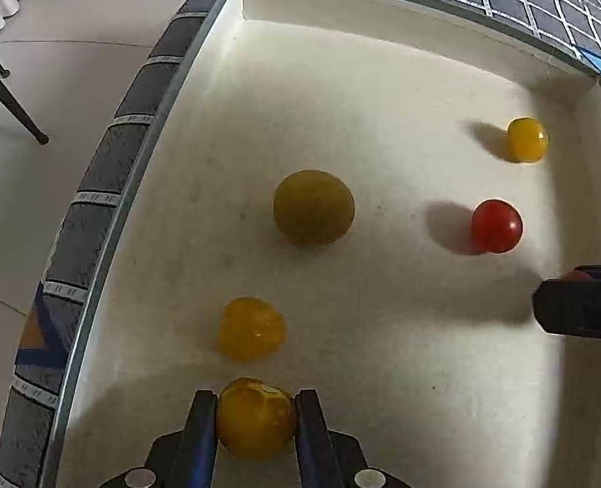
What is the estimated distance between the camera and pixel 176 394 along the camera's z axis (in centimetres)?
12.4

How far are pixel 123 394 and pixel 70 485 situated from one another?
3.8 centimetres

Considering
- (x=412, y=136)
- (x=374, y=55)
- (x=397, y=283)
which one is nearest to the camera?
(x=397, y=283)

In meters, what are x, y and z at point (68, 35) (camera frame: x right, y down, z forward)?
(-0.685, -0.680, 0.977)

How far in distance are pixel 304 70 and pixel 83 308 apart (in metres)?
0.15

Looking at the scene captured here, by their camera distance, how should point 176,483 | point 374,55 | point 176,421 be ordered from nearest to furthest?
point 176,483, point 176,421, point 374,55

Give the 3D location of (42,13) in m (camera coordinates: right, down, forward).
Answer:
(-0.866, -0.866, 1.039)

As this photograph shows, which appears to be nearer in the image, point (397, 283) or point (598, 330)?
point (598, 330)

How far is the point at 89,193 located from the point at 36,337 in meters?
0.07

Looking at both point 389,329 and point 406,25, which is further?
point 406,25

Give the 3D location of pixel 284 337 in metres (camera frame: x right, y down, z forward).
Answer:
(-0.005, 0.031, 0.132)

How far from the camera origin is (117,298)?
11.8cm

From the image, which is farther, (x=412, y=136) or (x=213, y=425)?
(x=412, y=136)

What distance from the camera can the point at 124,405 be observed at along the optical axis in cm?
11.9

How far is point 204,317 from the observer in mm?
135

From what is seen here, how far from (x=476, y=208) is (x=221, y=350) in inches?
4.33

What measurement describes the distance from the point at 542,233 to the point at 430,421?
0.323 feet

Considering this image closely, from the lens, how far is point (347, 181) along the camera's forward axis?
0.525 ft

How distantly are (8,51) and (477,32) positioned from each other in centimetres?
140.9

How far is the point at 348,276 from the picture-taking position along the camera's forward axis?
14.4 cm

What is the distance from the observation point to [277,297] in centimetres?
13.9

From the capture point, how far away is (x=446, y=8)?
175 millimetres

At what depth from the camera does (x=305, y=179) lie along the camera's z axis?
133mm
